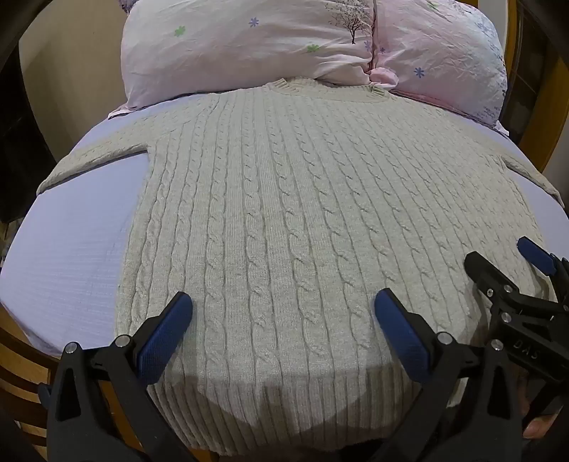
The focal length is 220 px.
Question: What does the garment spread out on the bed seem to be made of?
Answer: It seems to be made of a cable-knit fabric, such as wool or cotton yarn.

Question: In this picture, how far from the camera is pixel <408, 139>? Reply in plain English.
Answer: 212 millimeters from the camera.

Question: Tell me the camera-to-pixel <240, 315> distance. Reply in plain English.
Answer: I'd estimate 99 millimeters.

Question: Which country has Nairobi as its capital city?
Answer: Kenya

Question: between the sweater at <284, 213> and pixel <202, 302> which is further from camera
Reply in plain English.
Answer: That's the sweater at <284, 213>.

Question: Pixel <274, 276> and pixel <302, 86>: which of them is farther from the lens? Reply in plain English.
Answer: That would be pixel <302, 86>.

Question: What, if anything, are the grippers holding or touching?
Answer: The grippers seem to be touching or holding the lower part of the knitted sweater.

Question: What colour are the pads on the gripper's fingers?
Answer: The pads on the gripper's fingers are dark blue.

